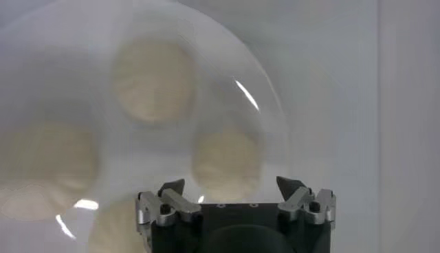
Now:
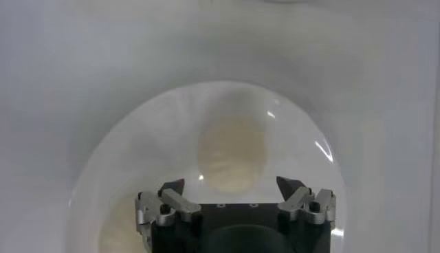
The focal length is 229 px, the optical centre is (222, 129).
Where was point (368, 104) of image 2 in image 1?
[309, 35]
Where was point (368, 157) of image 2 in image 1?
[311, 91]
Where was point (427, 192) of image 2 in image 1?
[373, 131]
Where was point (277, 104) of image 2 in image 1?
[204, 25]
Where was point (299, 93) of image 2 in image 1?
[231, 17]
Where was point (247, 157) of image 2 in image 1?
[172, 84]
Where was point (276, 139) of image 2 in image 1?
[206, 65]
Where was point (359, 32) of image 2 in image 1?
out of view
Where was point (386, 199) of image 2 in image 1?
[332, 137]
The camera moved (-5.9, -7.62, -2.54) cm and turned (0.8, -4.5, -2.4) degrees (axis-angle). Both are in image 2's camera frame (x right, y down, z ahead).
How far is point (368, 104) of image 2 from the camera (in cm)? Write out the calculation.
In image 1: (309, 35)
Lens distortion: small
Without the rotation = (309, 35) rotated by (-0.8, 4.5, 2.4) degrees = (334, 40)
Disparity in y = 40 - 104 = -64 px
Pixels from centre = 40 - 129 = -89 px
Depth = (focal length · move down - pixels from centre · move ahead) / disparity = (229 · (-7.62) - (-89) · (-2.54)) / (-64) = (-1744.98 - 226.06) / (-64) = -1971.04 / (-64) = 30.8 cm
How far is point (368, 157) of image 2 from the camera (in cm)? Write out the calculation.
In image 1: (311, 91)
Lens distortion: small
Without the rotation = (311, 91) rotated by (-0.8, 4.5, 2.4) degrees = (334, 97)
Disparity in y = 97 - 157 = -60 px
Pixels from centre = 97 - 129 = -32 px
Depth = (focal length · move down - pixels from centre · move ahead) / disparity = (229 · (-7.62) - (-32) · (-2.54)) / (-60) = (-1744.98 - 81.28) / (-60) = -1826.26 / (-60) = 30.4 cm
